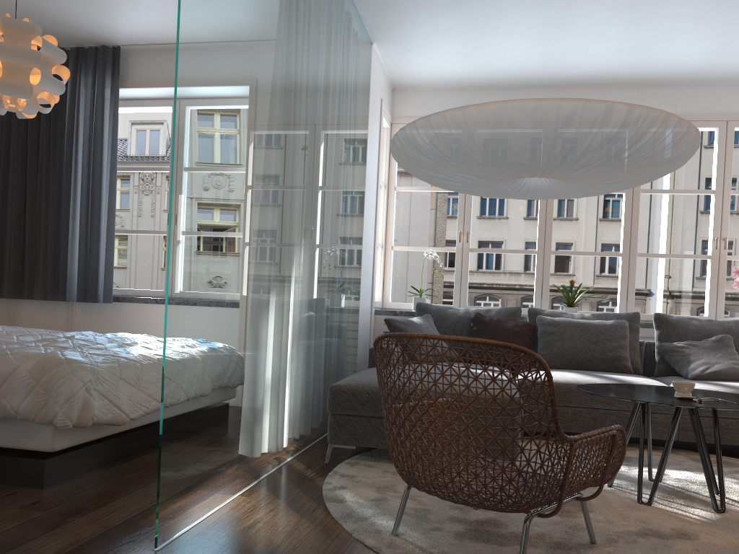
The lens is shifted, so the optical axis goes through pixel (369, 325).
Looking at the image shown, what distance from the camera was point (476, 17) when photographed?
4277 mm

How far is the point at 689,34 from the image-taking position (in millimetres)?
4377

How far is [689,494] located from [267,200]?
2.33m

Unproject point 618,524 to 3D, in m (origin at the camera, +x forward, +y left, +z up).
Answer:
(2.44, -0.95, -0.76)

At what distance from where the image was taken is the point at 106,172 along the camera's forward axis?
198 inches

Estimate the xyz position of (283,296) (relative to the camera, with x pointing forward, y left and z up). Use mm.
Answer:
(3066, 411, 135)

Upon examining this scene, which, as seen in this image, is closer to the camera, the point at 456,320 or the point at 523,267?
the point at 456,320

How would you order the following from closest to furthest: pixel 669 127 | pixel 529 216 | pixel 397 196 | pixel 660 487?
pixel 669 127 < pixel 660 487 < pixel 529 216 < pixel 397 196

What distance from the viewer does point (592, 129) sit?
253 cm

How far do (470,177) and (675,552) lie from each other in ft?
6.01

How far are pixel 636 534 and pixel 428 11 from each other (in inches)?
136

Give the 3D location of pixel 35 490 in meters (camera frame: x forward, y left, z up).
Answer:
(2.56, 1.34, -0.66)

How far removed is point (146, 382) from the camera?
3000 millimetres

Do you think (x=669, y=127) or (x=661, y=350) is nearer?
(x=669, y=127)

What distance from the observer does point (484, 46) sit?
4723mm

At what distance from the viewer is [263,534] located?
7.13 ft

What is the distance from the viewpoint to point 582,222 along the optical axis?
2236 inches

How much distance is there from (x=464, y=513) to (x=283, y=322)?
1.24 metres

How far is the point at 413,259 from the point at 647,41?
58.8 meters

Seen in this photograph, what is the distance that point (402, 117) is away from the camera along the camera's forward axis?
5.68m

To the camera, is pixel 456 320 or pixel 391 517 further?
pixel 456 320

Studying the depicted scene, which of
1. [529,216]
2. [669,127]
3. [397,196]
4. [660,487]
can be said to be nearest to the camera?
[669,127]

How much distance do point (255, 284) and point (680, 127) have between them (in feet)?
6.17
